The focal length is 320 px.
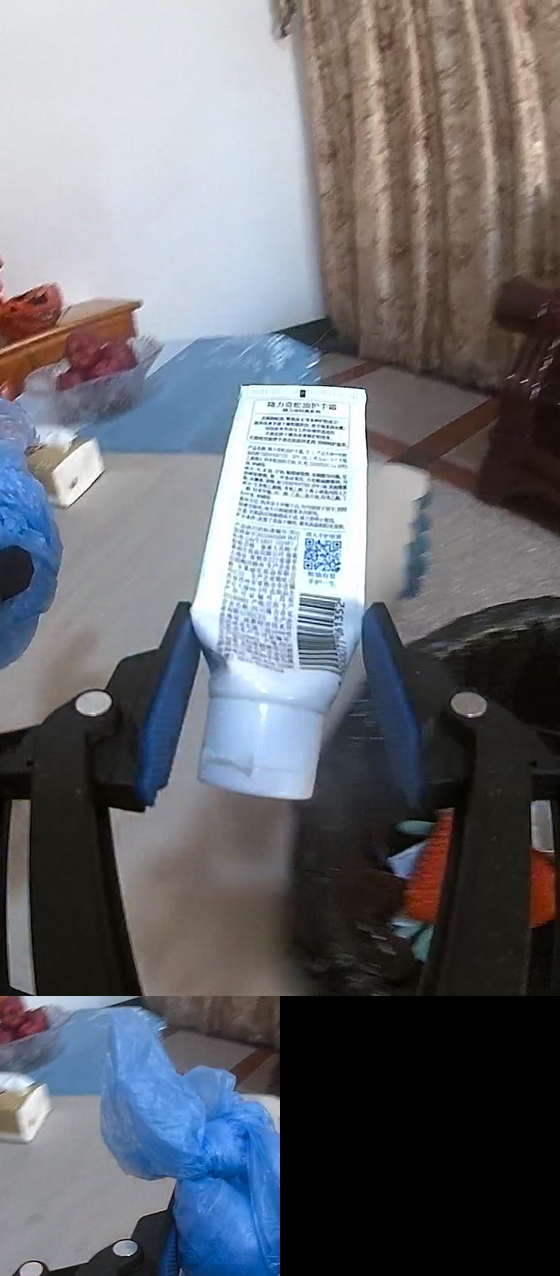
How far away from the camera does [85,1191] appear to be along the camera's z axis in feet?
1.26

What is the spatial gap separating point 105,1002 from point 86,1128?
2.12 m

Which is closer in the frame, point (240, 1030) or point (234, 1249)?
point (234, 1249)

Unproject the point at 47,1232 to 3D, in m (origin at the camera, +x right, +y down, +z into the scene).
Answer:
(-0.107, 0.105, 0.337)

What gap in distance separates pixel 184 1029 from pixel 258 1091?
38.80 inches

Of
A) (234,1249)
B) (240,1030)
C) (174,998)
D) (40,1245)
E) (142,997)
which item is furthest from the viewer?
(142,997)

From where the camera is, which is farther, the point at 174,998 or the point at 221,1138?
the point at 174,998

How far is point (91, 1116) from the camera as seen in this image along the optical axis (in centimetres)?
51.0

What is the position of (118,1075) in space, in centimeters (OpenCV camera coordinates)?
(-0.6, -1.6, 8.5)

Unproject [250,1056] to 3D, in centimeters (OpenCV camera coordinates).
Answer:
(67.0, -48.6, 183.1)

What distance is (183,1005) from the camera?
2199mm

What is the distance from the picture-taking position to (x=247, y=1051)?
75.47 inches

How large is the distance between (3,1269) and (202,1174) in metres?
0.30

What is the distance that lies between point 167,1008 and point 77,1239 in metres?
2.26

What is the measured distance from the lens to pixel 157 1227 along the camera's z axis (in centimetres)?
9.1

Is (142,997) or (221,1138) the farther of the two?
(142,997)

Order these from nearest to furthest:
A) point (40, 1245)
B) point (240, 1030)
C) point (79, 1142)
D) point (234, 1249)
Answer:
point (234, 1249)
point (40, 1245)
point (79, 1142)
point (240, 1030)

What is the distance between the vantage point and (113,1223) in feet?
1.12

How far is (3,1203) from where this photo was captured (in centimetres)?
37.3

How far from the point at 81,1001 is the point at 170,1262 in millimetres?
2339

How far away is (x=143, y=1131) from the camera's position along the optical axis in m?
0.09

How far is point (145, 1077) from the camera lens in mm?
87
